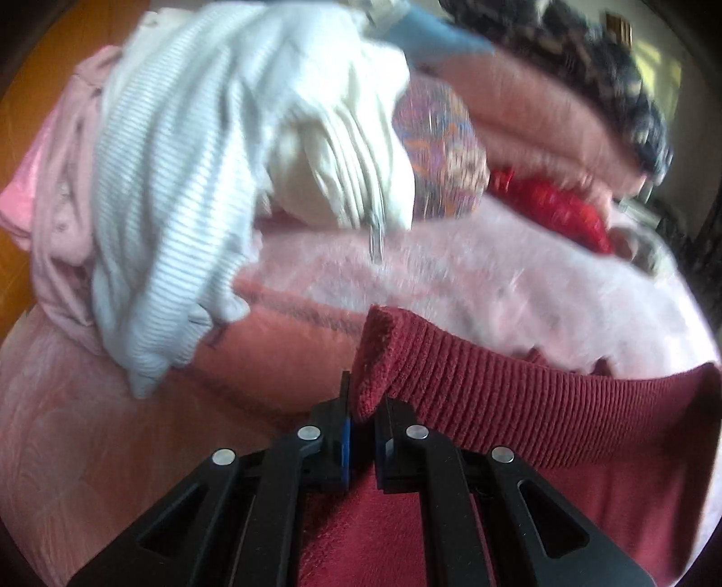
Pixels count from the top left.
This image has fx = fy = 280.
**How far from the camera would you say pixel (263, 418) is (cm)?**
roughly 19.7 centimetres

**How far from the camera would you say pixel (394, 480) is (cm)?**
roughly 6.5 centimetres

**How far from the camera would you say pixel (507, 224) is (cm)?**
roughly 41.1 centimetres

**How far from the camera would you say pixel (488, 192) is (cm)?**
roughly 47.9 centimetres

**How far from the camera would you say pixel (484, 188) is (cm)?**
roughly 26.6 centimetres

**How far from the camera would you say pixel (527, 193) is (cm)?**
roughly 43.6 centimetres

